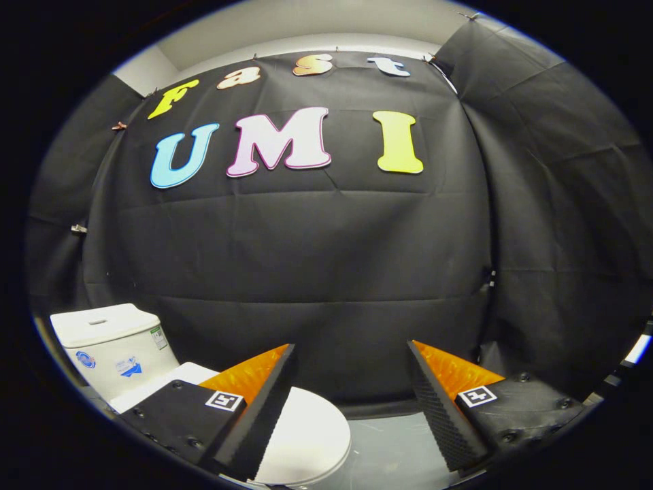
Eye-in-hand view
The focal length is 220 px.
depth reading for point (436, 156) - 68.6 cm
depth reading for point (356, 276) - 66.5 cm
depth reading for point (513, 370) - 44.0 cm
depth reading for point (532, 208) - 46.2 cm
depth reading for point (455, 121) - 67.6 cm
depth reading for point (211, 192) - 69.6 cm
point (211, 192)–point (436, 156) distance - 81.5 cm
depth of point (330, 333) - 65.0 cm
